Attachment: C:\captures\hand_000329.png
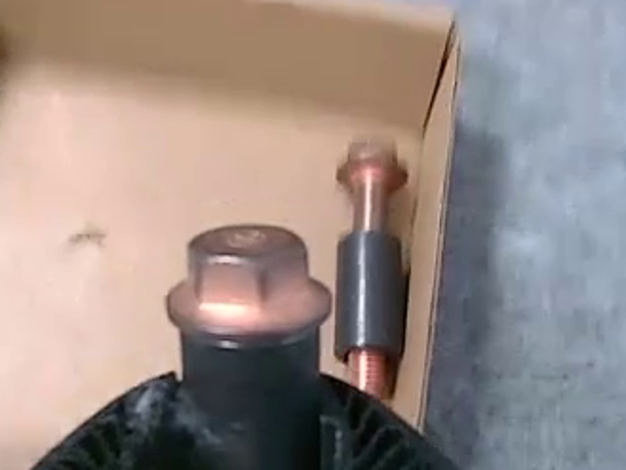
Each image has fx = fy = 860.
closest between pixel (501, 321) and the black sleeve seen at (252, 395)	the black sleeve seen at (252, 395)
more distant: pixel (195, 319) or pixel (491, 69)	pixel (491, 69)
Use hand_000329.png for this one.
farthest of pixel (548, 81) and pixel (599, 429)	pixel (548, 81)
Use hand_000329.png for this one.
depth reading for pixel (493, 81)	0.284 meters
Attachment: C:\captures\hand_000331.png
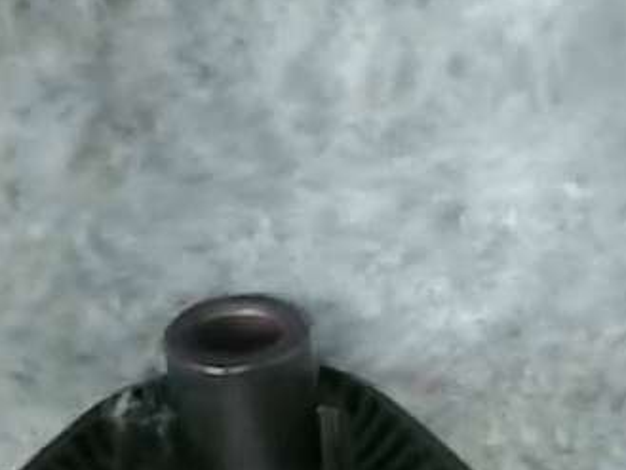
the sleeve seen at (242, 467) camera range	0.106 meters
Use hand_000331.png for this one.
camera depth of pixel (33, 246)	0.105 meters
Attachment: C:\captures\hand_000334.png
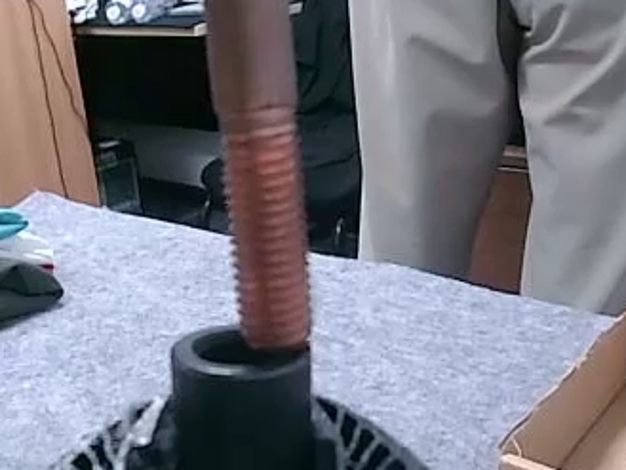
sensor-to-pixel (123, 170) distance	2.215 meters
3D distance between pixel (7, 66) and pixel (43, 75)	0.086 meters
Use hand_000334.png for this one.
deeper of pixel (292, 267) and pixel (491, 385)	pixel (491, 385)
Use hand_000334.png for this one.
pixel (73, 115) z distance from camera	2.014 meters
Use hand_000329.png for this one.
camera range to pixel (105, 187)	0.259 meters
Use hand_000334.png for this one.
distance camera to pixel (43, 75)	1.938 meters
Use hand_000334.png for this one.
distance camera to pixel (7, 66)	1.875 meters
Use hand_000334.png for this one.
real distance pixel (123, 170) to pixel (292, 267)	2.155 meters
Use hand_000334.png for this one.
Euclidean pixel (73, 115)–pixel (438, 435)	1.773 meters
